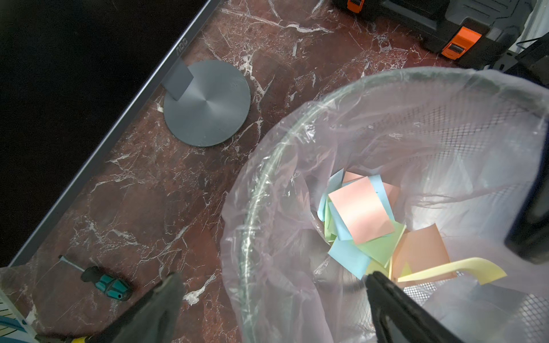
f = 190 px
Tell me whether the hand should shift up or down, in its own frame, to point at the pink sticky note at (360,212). Down.
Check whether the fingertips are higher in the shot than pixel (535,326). Yes.
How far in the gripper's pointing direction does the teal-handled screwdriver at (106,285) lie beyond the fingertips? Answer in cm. 16.1 cm.
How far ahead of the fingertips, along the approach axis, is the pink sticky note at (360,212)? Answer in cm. 14.6 cm.
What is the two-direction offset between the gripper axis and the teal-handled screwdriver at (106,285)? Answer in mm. 305 mm left and 244 mm down.
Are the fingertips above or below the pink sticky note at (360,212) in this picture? Below.
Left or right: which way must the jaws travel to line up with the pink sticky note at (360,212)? Right.
